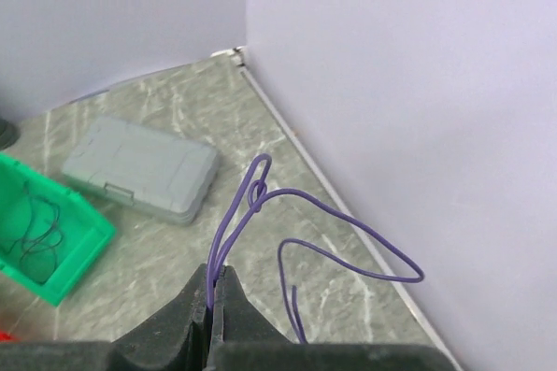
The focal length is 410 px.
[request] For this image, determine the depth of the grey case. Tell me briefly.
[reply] The depth is 554 mm.
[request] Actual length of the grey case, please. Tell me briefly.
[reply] My estimate is 195 mm.
